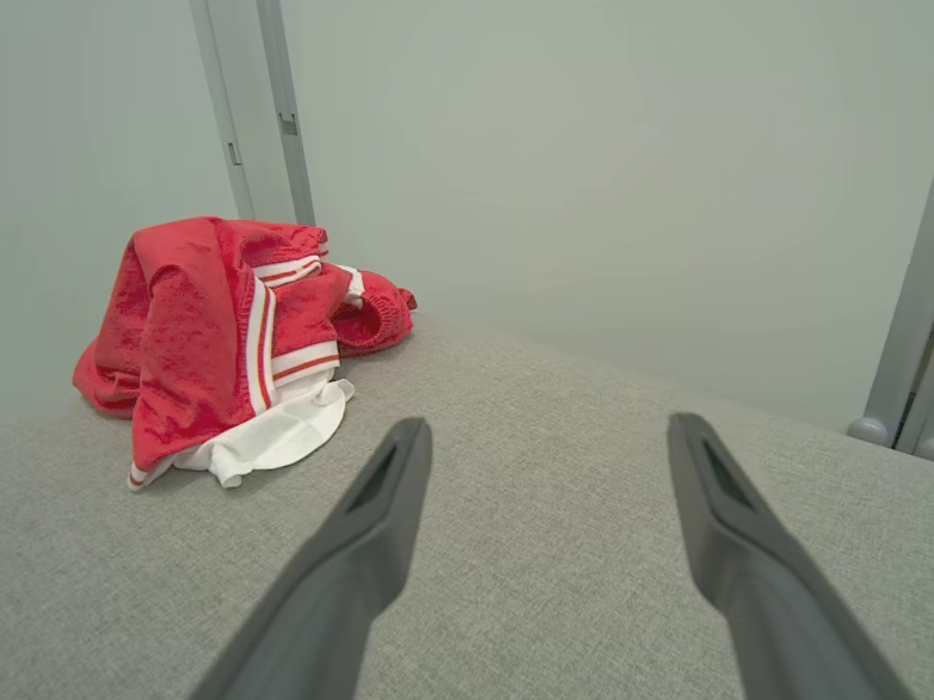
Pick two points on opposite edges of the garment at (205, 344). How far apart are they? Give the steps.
Actual size ≈ 16.7 cm
Edge pixels: (116, 280), (330, 434)
Apparent size = √((330 − 116)² + (434 − 280)²) = 264 px
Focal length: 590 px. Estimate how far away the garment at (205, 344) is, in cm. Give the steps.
Depth = focal length × actual size / apparent size = 590 × 16.7 / 264 = 37.3 cm
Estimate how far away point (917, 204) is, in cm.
52.8
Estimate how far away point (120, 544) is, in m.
0.28
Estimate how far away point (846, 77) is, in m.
0.52
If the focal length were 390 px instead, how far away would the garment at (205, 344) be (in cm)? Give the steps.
Depth = focal length × actual size / apparent size = 390 × 16.7 / 264 = 24.7 cm
